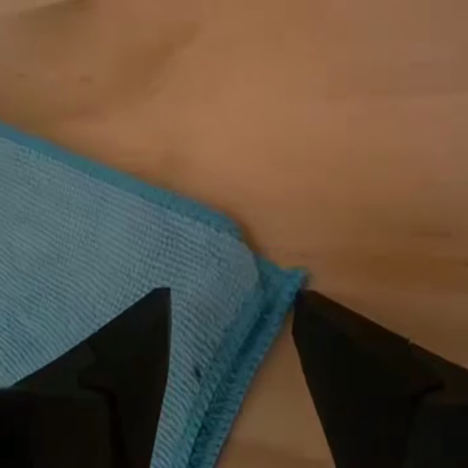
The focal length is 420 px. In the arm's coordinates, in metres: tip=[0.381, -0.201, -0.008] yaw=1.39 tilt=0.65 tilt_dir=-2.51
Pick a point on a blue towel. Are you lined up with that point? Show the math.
Blue towel: at (14, 241)
Where the gripper would land if it went straight down: (243, 311)
Error right in the image ≈ -0.085 m
Error up in the image ≈ 0.021 m
Image right, in the arm's axes = (cos(yaw), sin(yaw)) = (cos(1.39), sin(1.39)) = (0.180, 0.984)
Image up, in the arm's axes = (-sin(yaw), cos(yaw)) = (-0.984, 0.180)
Move = error right × image right + error up × image up = -0.085 × (0.180, 0.984) + 0.021 × (-0.984, 0.180) = (-0.036, -0.080) m
Target = tip + move = (0.381, -0.201) + (-0.036, -0.080) = (0.345, -0.281) m
Length of the move = √((-0.036)² + (-0.080)²) = 0.088 m
Lined up (within 0.02 m)? 0.088 ≥ 0.02, so no
